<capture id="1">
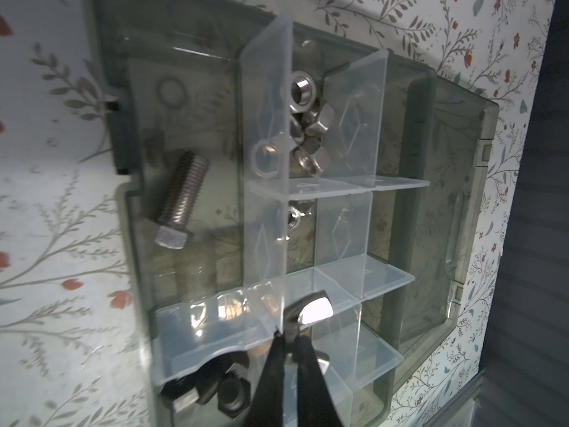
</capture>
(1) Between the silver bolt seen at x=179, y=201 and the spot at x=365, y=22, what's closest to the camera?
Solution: the silver bolt seen at x=179, y=201
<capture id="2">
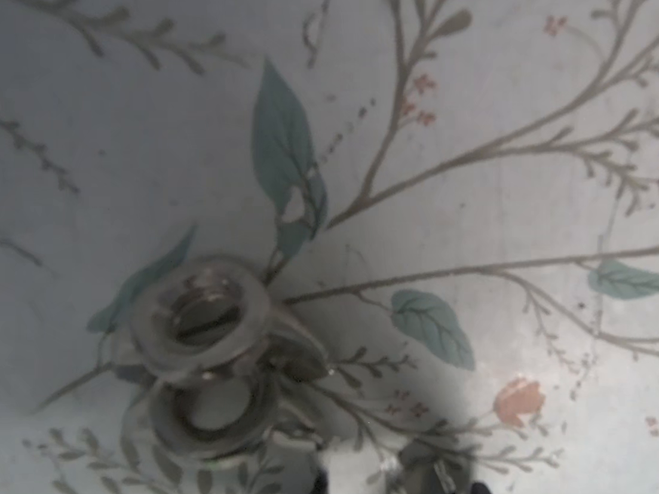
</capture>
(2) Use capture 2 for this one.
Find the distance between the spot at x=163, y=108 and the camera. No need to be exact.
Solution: 0.07 m
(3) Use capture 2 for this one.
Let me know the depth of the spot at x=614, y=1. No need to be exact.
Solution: 0.06 m
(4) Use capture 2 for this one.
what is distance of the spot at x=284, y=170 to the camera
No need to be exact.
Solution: 0.07 m
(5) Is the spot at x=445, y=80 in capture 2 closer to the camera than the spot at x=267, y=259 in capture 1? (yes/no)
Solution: yes
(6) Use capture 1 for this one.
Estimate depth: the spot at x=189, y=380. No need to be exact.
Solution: 0.15 m
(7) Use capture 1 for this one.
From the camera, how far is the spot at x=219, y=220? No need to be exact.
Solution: 0.16 m
